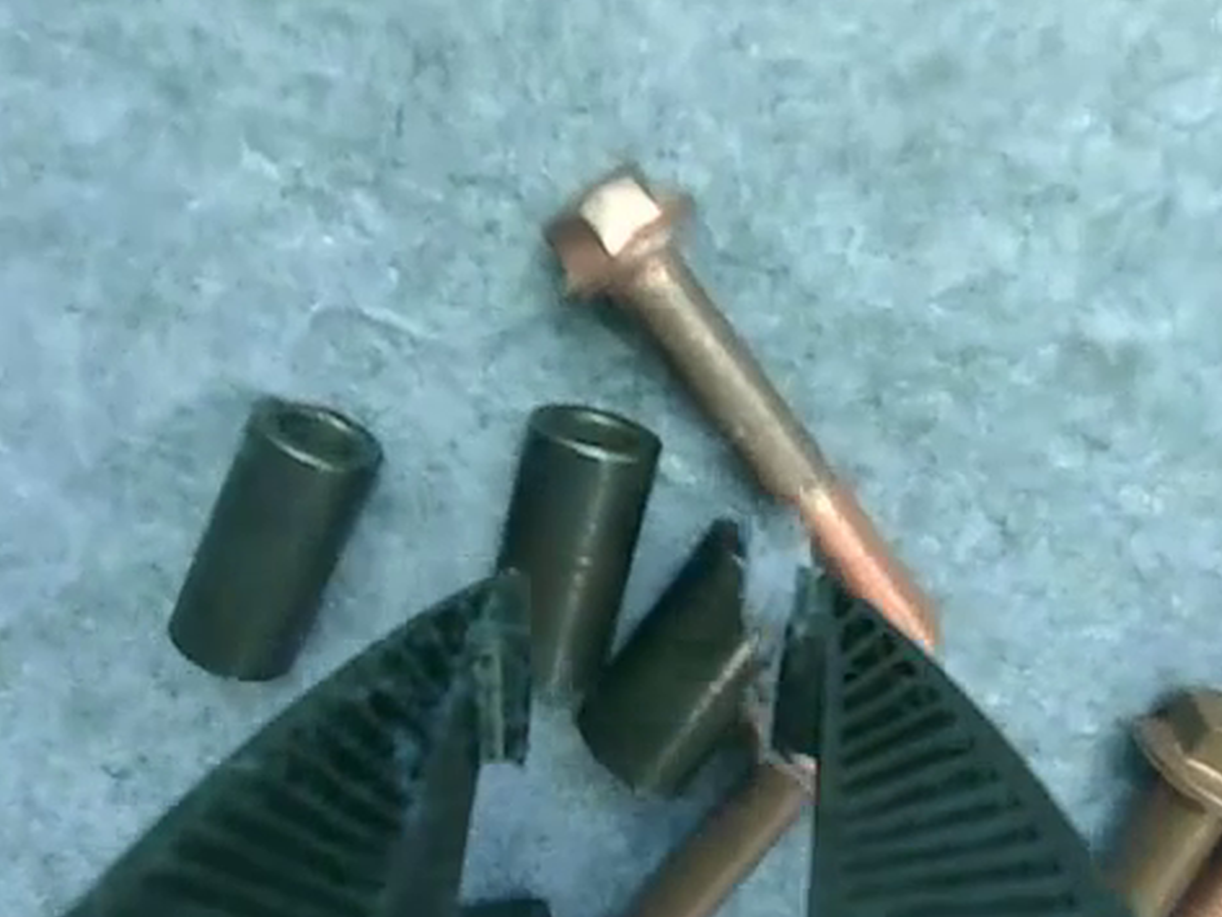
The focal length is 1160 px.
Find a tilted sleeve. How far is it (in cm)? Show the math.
Position in the image: (677, 698)
Edges: (613, 772), (745, 595)
Size in pixels = √((745 − 613)² + (772 − 595)²) = 221 px
Physical size ≈ 3.0 cm
Distance from the camera = focal length × physical size / size in pixels = 1160 × 3.0 / 221 = 15.7 cm
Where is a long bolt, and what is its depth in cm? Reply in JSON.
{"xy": [746, 405], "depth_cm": 14.7}
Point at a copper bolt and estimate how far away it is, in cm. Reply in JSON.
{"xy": [689, 892], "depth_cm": 16.4}
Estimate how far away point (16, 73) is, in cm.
15.3
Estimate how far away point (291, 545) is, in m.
0.151
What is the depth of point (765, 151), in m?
0.148
